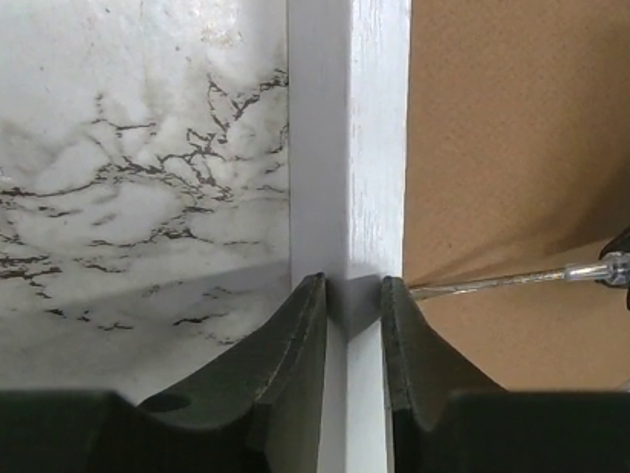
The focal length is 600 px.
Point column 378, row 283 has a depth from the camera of 149 millimetres.
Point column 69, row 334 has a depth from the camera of 136 millimetres.
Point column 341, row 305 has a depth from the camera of 147 millimetres.
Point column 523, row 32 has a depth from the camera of 173 millimetres.
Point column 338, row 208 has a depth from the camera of 141 millimetres.
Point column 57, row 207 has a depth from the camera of 129 millimetres.
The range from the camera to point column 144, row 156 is 136 millimetres.
